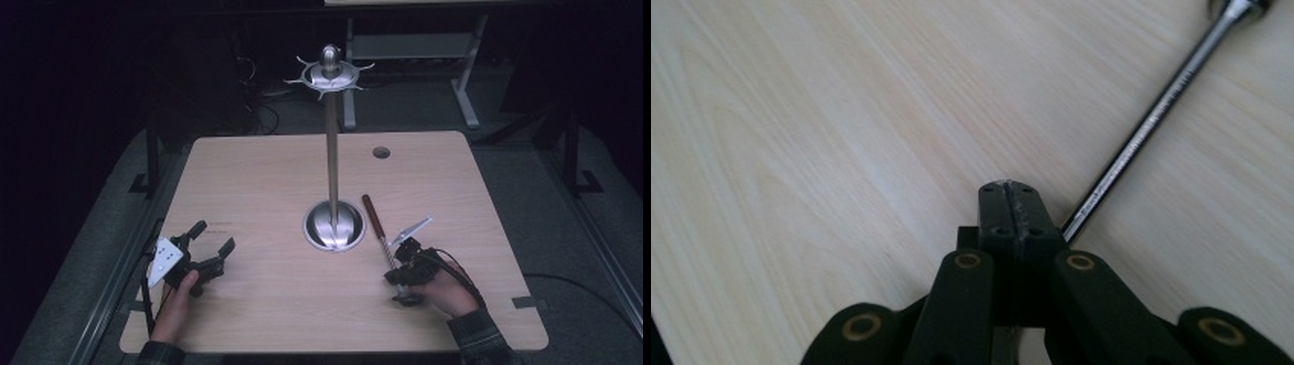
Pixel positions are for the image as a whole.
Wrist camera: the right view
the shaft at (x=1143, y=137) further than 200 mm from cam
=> Nope
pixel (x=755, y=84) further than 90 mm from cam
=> Yep
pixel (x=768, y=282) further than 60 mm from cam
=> Yep
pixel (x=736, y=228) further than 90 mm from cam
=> Yep
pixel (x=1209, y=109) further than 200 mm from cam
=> Nope
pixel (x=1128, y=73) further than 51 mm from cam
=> Yep
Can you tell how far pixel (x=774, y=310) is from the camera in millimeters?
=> 125
